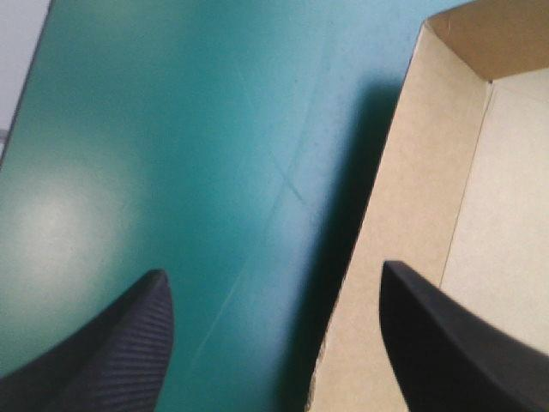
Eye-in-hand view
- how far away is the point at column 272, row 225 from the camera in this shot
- 31.1 centimeters
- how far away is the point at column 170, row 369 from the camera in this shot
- 29.3 centimeters
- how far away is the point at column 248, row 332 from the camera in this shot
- 30.3 centimeters
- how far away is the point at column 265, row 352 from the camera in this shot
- 30.4 centimeters
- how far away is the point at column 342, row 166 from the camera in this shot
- 32.3 centimeters
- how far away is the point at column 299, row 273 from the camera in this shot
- 31.2 centimeters
